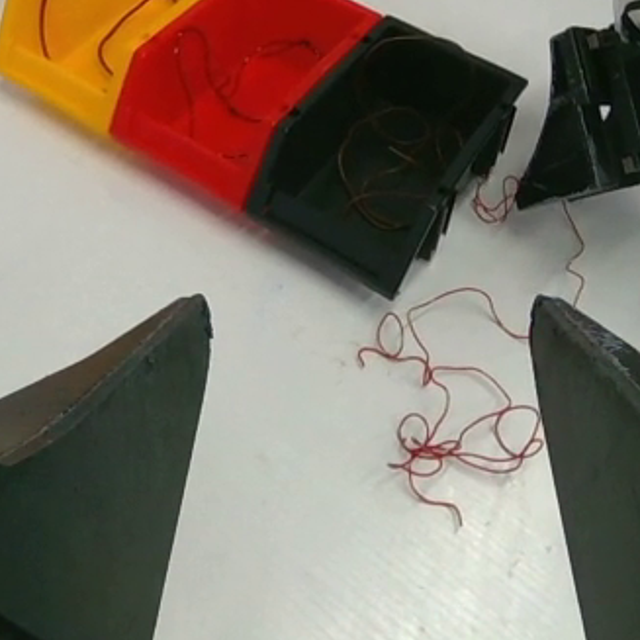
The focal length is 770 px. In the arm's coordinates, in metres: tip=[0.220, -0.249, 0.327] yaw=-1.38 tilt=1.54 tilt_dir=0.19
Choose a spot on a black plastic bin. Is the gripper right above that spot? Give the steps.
Black plastic bin: at (368, 163)
Where the gripper would land: (336, 623)
Offset right in the picture ≈ 0.013 m
Offset up in the picture ≈ 0.312 m
Picture right, in the arm's axes = (cos(yaw), sin(yaw)) = (cos(-1.38), sin(-1.38)) = (0.190, -0.982)
Picture up, in the arm's axes = (-sin(yaw), cos(yaw)) = (0.982, 0.190)
Move = offset right * picture right + offset up * picture up = 0.013 * (0.190, -0.982) + 0.312 * (0.982, 0.190) = (0.309, 0.047) m
Target = tip + move = (0.220, -0.249) + (0.309, 0.047) = (0.529, -0.202) m
Length of the move = sqrt(0.309^2 + 0.047^2) = 0.313 m
Lined up (within 0.02 m)? 0.313 >= 0.02, so no
